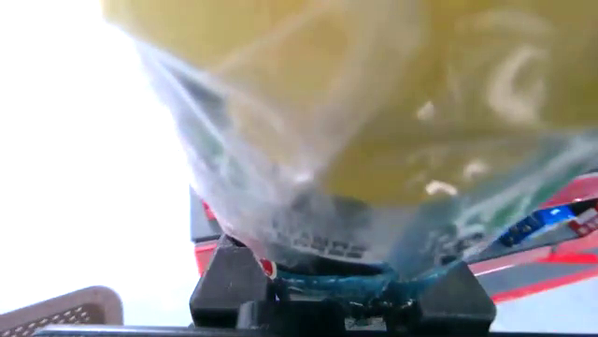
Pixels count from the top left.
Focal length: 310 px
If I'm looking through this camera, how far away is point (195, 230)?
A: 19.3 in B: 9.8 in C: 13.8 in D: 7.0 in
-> C
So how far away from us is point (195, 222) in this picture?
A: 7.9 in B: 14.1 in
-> B
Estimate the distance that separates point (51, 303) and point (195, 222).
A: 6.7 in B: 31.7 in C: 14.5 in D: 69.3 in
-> A
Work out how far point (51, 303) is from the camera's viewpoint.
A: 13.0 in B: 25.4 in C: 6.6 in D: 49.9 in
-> A
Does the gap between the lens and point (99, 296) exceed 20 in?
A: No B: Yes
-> A
